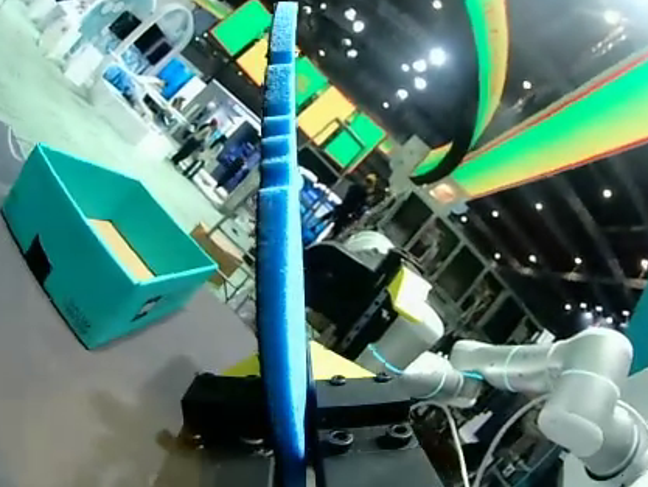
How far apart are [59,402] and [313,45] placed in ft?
24.178

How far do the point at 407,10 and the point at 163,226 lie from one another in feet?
16.774

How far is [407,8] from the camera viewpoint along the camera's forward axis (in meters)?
3.989

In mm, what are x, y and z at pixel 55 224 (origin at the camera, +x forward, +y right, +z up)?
(351, -380, 20)

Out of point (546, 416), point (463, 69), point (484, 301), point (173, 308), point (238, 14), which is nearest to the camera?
point (546, 416)

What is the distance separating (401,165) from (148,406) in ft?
19.990

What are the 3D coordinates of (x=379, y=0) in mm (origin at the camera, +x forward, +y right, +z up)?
(4210, 948, 3890)

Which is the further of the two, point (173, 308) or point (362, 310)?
point (173, 308)

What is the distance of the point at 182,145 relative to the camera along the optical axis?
5906 mm

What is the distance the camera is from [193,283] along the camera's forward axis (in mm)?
621

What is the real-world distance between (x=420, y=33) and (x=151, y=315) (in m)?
5.368

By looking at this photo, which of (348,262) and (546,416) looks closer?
(348,262)

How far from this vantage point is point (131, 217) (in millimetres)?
712

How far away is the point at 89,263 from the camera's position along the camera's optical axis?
13.96 inches

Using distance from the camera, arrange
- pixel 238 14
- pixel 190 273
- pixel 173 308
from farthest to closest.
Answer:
pixel 238 14, pixel 173 308, pixel 190 273

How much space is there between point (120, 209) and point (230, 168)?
577.8cm

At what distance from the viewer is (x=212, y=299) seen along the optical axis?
3.040 ft

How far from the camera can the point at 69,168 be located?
453mm

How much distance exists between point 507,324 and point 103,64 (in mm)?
6876

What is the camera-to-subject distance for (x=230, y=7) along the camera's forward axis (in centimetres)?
569.0

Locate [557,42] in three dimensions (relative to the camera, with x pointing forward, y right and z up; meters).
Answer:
(2.650, 2.852, 2.341)

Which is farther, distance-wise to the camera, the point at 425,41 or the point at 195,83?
the point at 195,83

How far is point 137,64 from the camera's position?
15.755 feet
